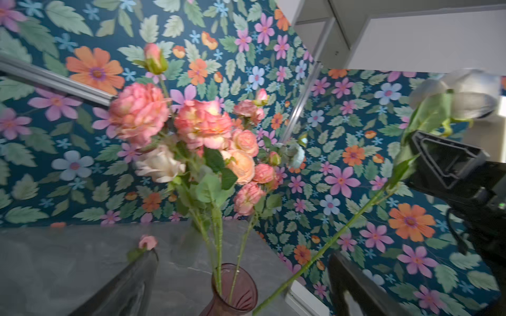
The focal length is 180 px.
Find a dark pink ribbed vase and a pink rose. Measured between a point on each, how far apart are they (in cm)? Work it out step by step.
Dark pink ribbed vase: at (245, 295), depth ≈ 36.4 cm
Pink rose: at (248, 196), depth ≈ 38.3 cm
Gap across the image ≈ 18.8 cm
Depth gap = 38.3 - 36.4 = 1.9 cm
Total distance = √(gap across the image² + depth gap²) = √(18.8² + 1.9²) = 18.9 cm
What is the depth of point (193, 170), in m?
0.266
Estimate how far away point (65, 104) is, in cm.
45.8
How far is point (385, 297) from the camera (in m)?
0.063
